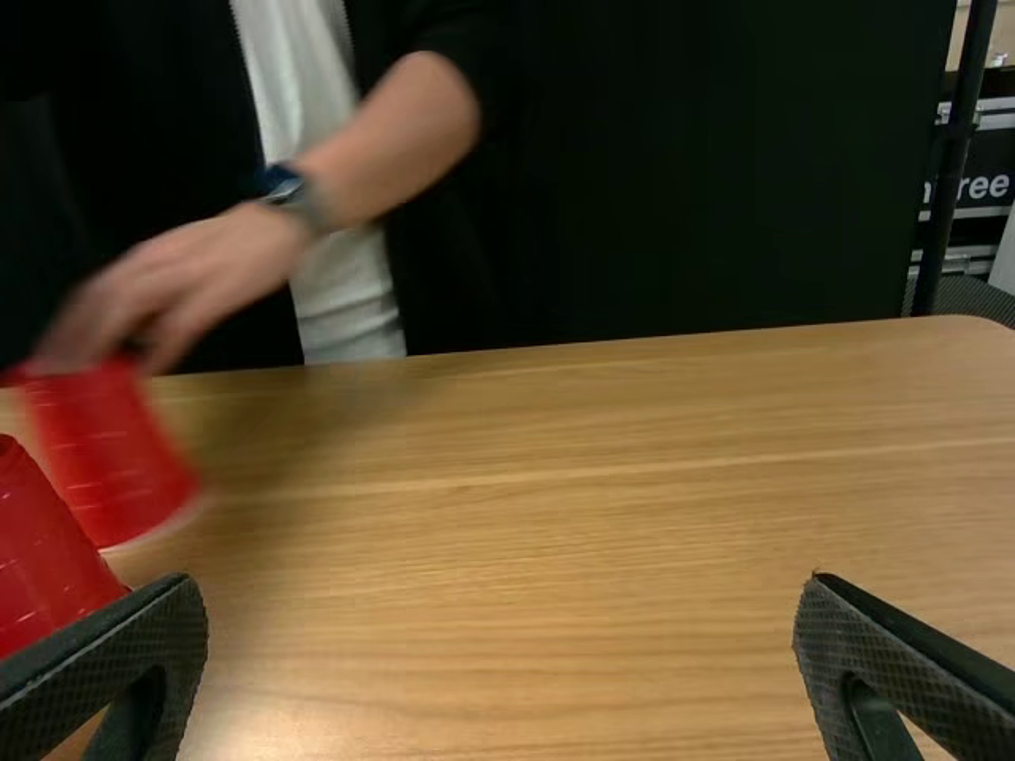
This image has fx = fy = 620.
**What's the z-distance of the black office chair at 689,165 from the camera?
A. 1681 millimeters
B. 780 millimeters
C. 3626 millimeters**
B.

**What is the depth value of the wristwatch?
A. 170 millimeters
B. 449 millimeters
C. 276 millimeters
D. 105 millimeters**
B.

